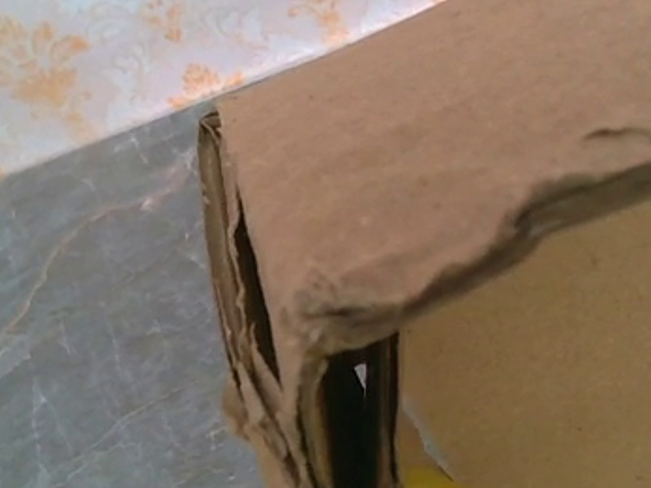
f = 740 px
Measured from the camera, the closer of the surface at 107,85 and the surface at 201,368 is the surface at 201,368.
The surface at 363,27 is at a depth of 36.1 cm.
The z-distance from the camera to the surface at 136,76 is 36.9 cm.
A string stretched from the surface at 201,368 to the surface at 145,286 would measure 5.1 cm.
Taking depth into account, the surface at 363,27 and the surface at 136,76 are 11.5 cm apart.
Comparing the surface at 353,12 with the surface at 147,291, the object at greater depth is the surface at 353,12.
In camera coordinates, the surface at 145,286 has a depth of 29.3 cm.
